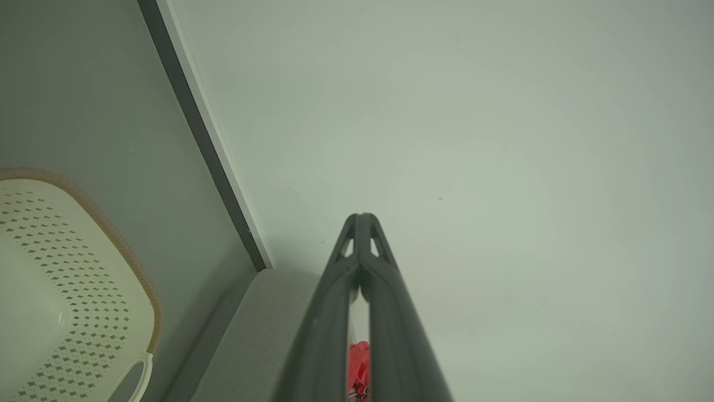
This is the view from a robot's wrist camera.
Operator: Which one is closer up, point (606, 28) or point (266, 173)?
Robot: point (606, 28)
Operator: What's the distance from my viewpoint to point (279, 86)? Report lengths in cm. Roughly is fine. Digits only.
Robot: 56
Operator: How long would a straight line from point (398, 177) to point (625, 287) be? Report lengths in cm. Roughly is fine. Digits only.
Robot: 69
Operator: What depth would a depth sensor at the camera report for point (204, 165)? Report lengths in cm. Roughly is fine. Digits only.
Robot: 70
